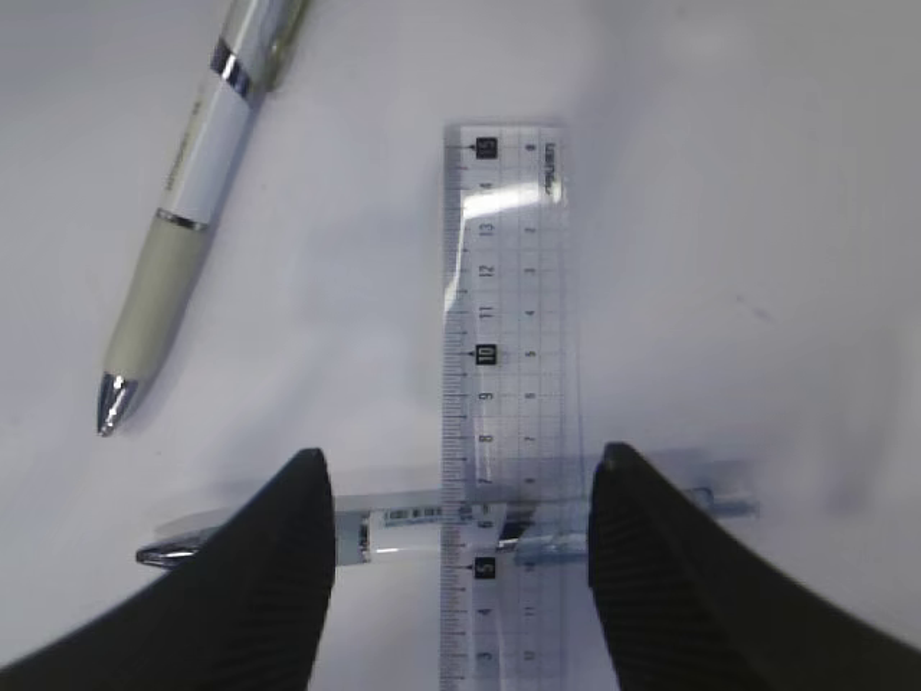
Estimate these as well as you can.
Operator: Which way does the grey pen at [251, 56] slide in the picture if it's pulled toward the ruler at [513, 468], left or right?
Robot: right
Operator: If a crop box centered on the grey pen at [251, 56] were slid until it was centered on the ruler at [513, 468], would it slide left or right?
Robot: right
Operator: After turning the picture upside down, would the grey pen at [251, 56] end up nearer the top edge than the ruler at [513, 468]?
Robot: no
